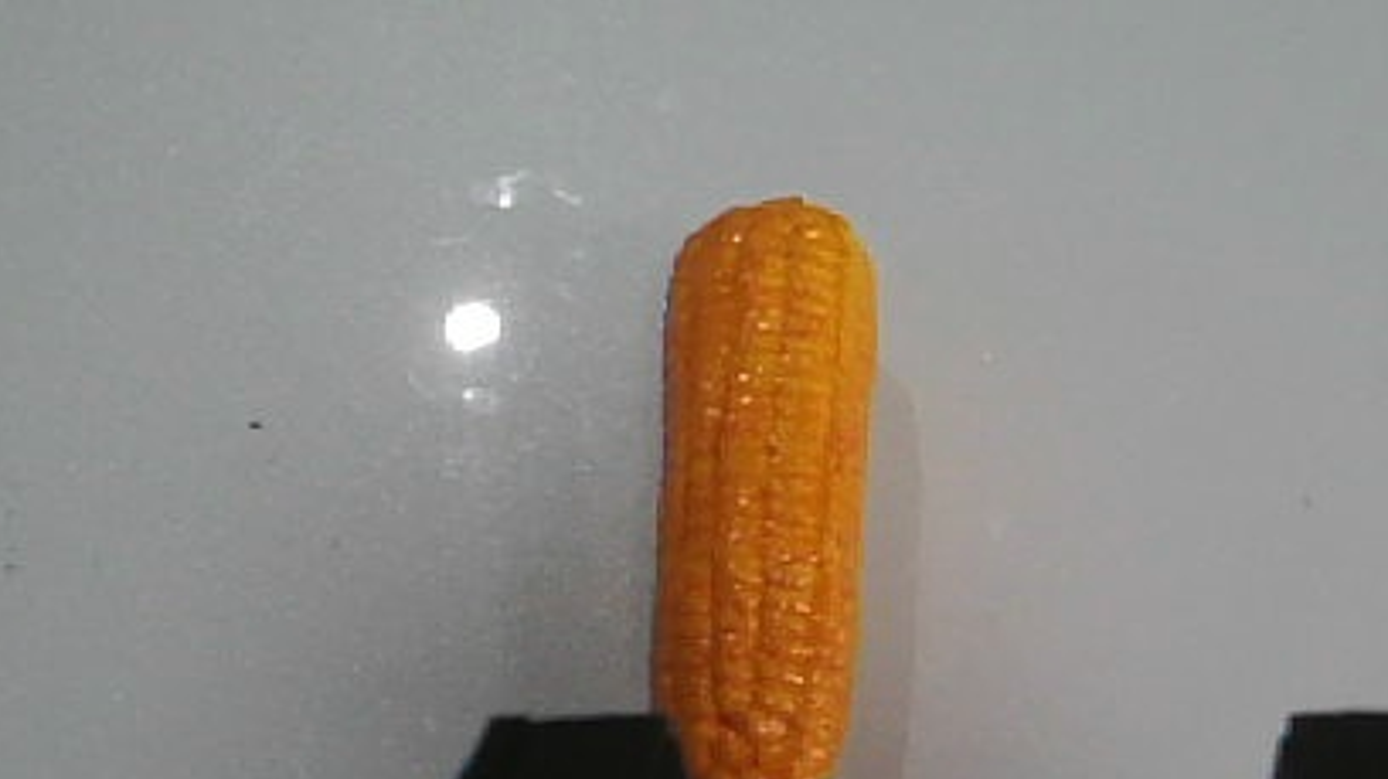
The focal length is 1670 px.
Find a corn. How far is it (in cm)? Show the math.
Location: (767, 518)
Edge pixels: (657, 530), (861, 537)
Size in pixels = √((861 - 657)² + (537 - 530)²) = 204 px
True size ≈ 4.0 cm
Depth = focal length × true size / size in pixels = 1670 × 4.0 / 204 = 32.7 cm
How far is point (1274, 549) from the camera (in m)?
0.368
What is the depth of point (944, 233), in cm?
40.3
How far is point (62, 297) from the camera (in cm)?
38.0
